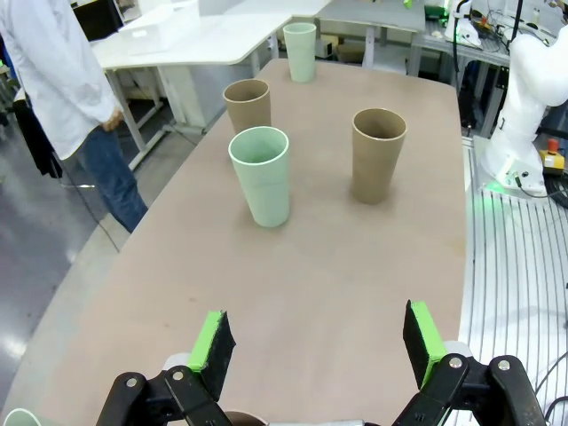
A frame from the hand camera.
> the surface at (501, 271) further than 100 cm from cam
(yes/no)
No
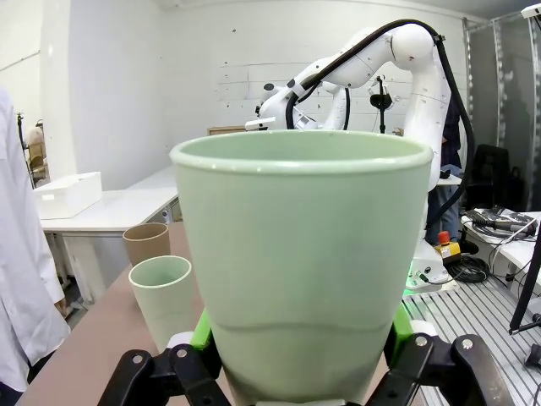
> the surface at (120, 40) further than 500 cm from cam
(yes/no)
No
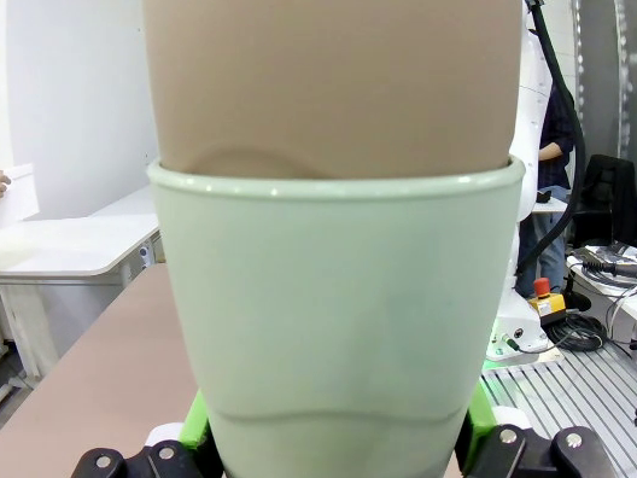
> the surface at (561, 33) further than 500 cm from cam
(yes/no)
No
